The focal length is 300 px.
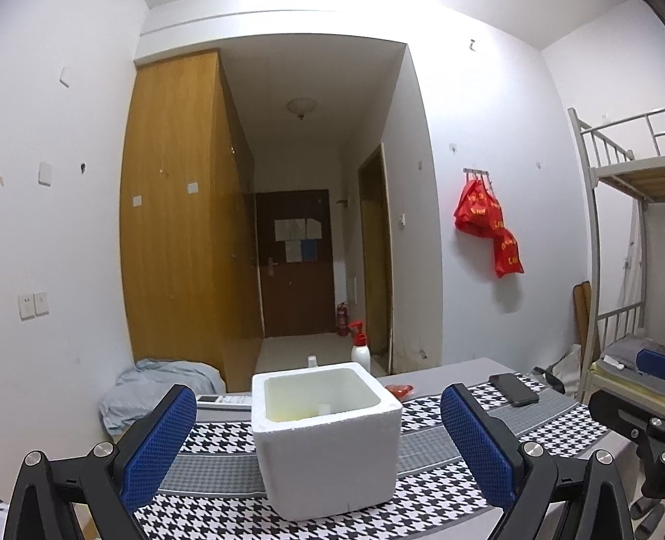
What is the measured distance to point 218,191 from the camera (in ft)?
5.664

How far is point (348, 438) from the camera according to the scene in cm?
29.1

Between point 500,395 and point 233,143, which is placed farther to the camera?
point 233,143

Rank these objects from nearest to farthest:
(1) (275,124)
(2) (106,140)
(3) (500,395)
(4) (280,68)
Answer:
(3) (500,395) → (2) (106,140) → (4) (280,68) → (1) (275,124)

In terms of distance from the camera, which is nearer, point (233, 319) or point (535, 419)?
point (535, 419)

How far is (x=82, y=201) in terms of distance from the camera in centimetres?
102.2

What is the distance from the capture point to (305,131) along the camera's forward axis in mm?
3234

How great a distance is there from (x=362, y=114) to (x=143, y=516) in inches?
128.99

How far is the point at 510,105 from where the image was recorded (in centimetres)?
166.9

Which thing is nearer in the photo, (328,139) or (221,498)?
(221,498)

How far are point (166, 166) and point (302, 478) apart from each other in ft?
5.603

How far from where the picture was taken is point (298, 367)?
9.465 ft

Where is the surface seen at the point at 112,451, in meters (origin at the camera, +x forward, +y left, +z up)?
(0.054, 0.063, -0.050)

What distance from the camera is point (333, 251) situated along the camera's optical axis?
416.7 centimetres

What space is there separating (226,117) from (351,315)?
112.53 inches

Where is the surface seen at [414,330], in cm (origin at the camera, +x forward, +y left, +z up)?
(199.9, -58.3, -41.5)

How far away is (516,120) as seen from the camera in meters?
1.679

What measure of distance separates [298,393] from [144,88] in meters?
2.066

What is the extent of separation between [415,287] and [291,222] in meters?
2.519

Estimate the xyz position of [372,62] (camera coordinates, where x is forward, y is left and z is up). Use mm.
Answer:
(1848, -320, 1601)

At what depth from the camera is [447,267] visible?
1597mm

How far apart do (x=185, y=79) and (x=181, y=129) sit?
0.398 m

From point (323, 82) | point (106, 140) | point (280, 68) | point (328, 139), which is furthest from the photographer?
point (328, 139)
